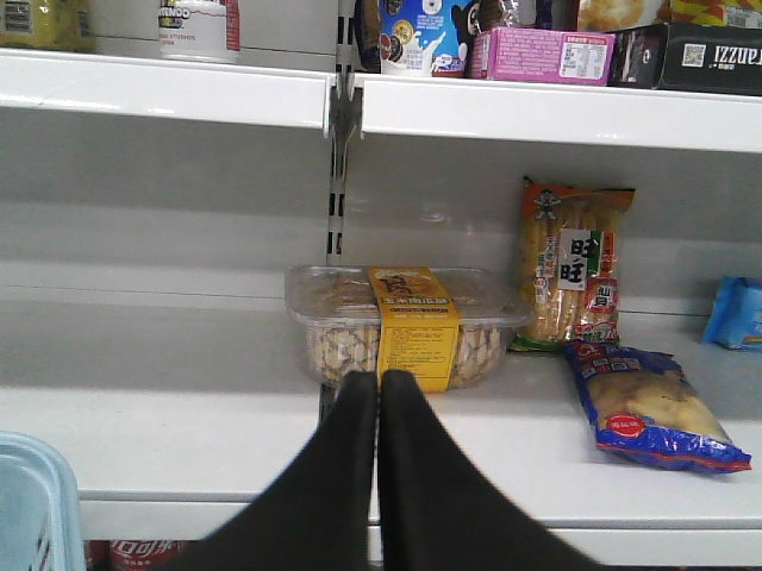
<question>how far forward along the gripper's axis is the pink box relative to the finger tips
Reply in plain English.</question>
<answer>Approximately 32.7 cm.</answer>
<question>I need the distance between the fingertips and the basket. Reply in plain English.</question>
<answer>My estimate: 31.3 cm.</answer>
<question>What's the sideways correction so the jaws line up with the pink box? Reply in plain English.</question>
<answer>Looks like 9.2 cm to the right.</answer>
